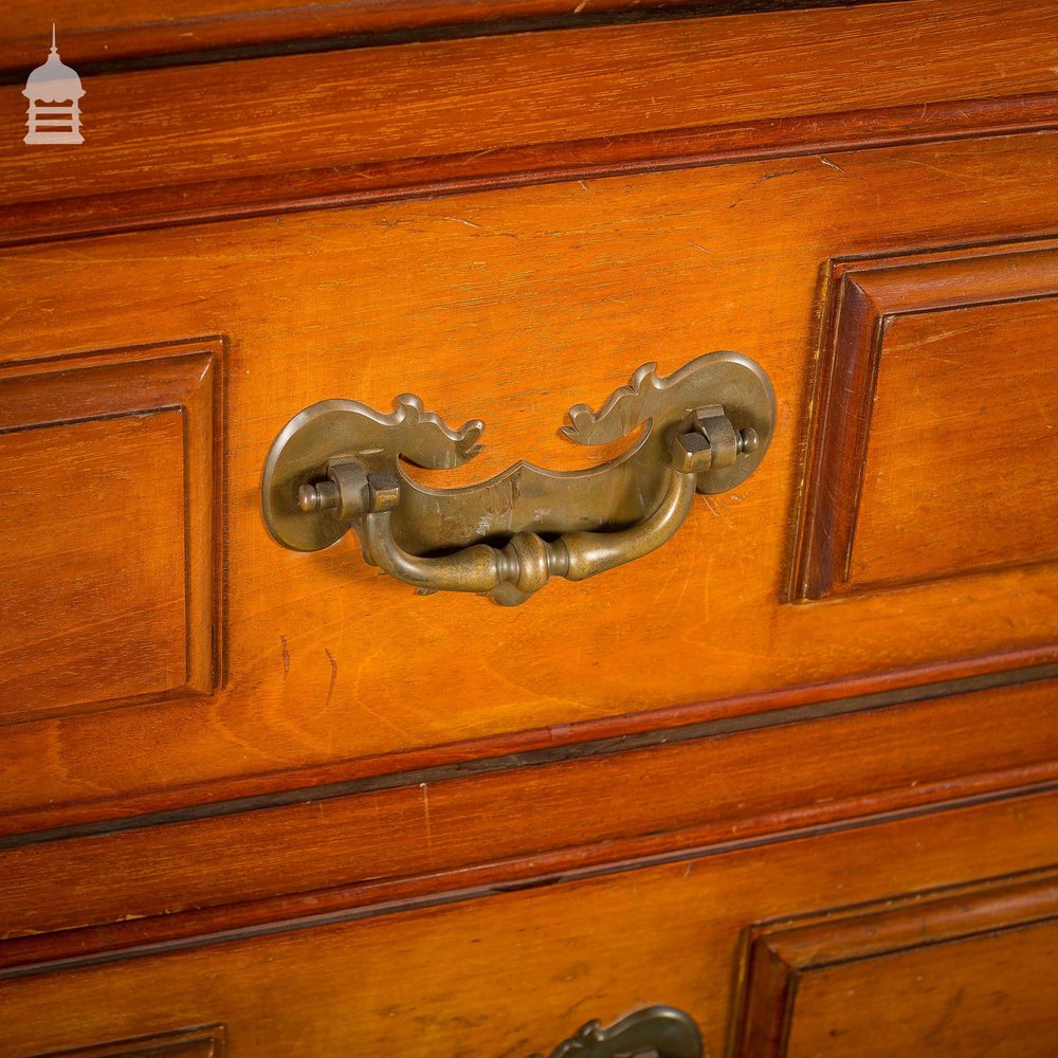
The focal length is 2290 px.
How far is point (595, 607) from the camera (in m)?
0.663
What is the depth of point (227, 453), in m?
0.601
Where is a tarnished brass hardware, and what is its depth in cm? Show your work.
Pixel: (524, 496)
Edges: (266, 517), (765, 445)
Size in pixels = sqrt((765 - 266)^2 + (517 - 445)^2) = 504 px
Physical size: about 13.8 cm
Depth = focal length * physical size / size in pixels = 2290 * 13.8 / 504 = 62.7 cm
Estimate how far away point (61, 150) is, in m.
0.546
